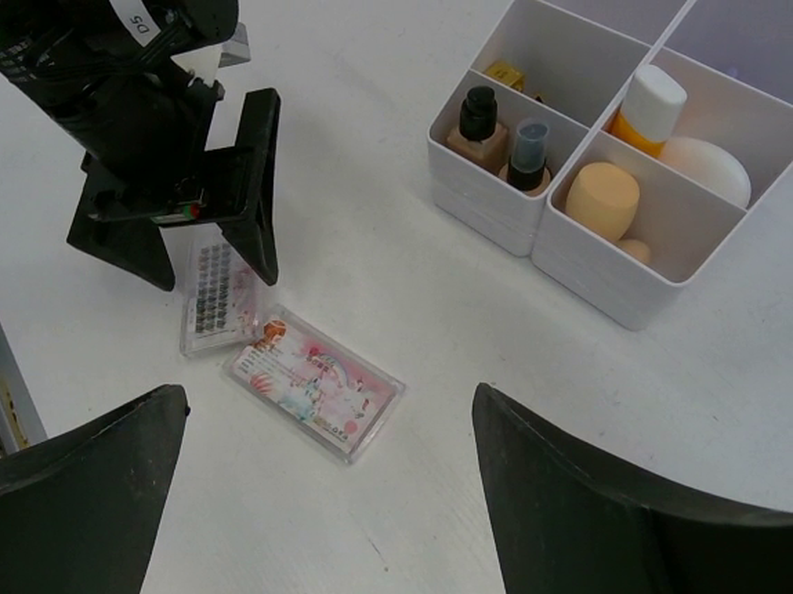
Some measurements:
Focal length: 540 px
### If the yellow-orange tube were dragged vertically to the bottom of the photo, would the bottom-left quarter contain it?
no

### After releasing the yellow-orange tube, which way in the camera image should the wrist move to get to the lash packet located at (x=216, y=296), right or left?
left

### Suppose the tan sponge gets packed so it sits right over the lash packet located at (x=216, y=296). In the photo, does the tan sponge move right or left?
left

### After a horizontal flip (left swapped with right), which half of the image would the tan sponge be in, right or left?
left

